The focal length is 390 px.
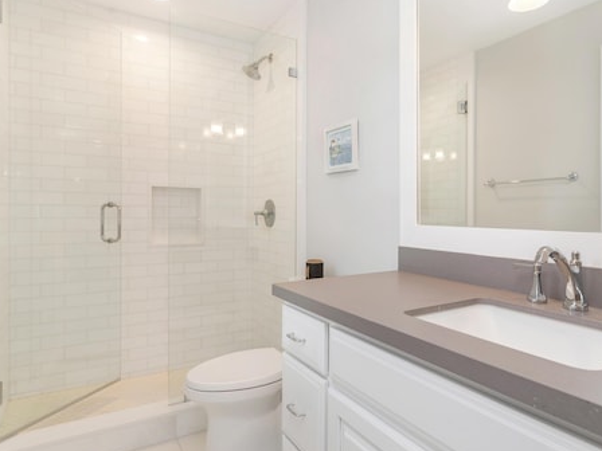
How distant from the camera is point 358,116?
1.90 m

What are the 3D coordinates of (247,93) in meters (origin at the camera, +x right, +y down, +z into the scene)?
(-0.35, -0.90, 2.65)

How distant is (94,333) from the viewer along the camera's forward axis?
2620 millimetres

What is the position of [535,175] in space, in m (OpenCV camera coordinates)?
(0.74, -0.16, 1.14)

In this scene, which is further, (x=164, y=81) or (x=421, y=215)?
(x=164, y=81)

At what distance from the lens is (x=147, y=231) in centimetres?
291

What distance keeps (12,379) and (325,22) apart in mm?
2568

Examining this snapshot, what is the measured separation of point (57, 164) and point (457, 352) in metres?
2.63

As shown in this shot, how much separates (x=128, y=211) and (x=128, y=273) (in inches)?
17.1

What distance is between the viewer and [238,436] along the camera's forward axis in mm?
1727

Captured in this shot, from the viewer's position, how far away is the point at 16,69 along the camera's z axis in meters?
2.33

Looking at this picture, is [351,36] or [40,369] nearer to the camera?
[351,36]

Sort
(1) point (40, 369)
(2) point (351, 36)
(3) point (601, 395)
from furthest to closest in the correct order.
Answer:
(1) point (40, 369) > (2) point (351, 36) > (3) point (601, 395)

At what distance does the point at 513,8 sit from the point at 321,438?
1465mm

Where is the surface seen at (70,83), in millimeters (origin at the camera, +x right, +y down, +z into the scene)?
(-1450, -907, 2613)

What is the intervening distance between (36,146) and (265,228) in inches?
55.3

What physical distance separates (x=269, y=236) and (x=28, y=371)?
1508mm

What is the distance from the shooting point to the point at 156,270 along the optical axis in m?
2.94

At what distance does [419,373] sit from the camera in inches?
29.3

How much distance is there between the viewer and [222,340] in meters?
2.50

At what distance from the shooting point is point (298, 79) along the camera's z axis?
2440mm

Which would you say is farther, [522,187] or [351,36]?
[351,36]

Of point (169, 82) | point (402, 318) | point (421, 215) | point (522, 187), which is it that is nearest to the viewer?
point (402, 318)
